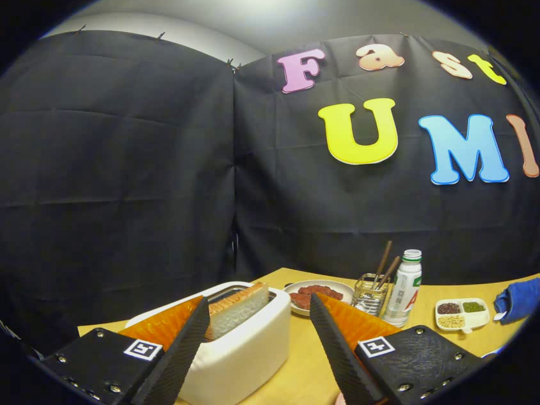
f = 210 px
Question: Compute the norm of the vector from the white bottle near (404,288) to the plate near (303,299). Answer in a sentence.
Answer: That's roughly 276 millimetres.

Question: Which is the more faraway one, the white toaster near (243,352) or the surface at (412,105)? Tell me briefly.
Answer: Farther: the surface at (412,105)

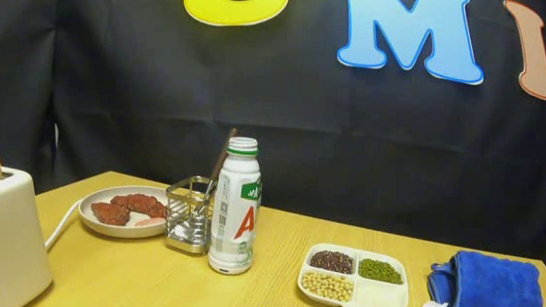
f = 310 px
Question: Compute the norm of the vector from the pale wood-grain counter near (139,284) to the small dish near (139,231). Answer in a sentence.
Answer: That's roughly 126 millimetres.

Question: Which is the more faraway one, the pale wood-grain counter near (139,284) or the small dish near (139,231)? Tell me briefly.
Answer: Farther: the small dish

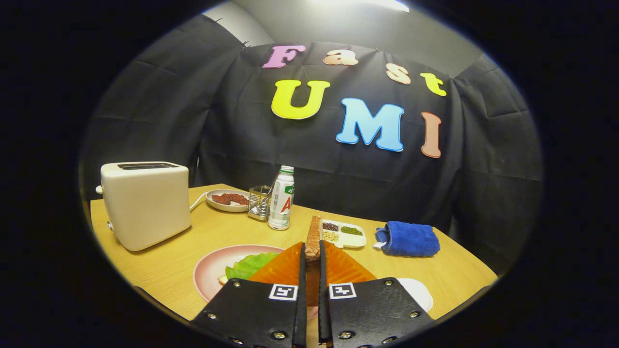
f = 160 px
Question: Compute the norm of the vector from the white bottle near (282,199) to the wooden table near (203,237). Answer in a sentence.
Answer: That's roughly 240 millimetres.

Question: Which is the more faraway one, the folded blue towel near (408,239) or the wooden table near (203,237)? Tell me briefly.
Answer: Farther: the folded blue towel

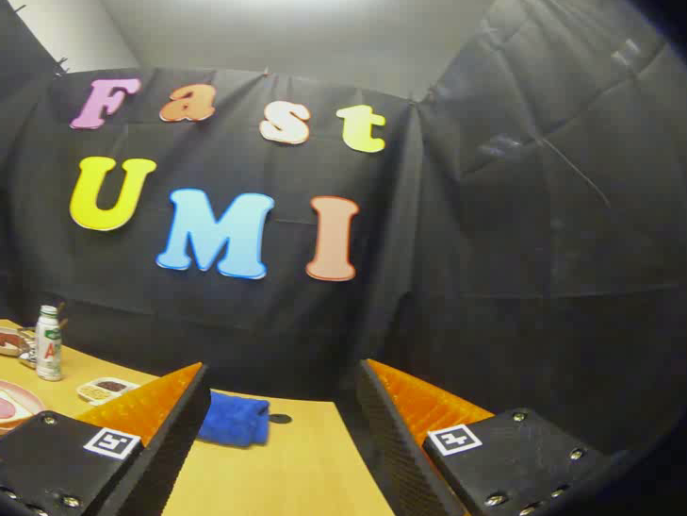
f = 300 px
Question: Compute the norm of the vector from the upright bottle near (50,342) to the surface at (530,262). Answer in a sentence.
Answer: That's roughly 1004 millimetres.

Question: Which is the more faraway one, the surface at (170,276) or the blue cloth near (235,420)? Tell me briefly.
Answer: Farther: the surface at (170,276)

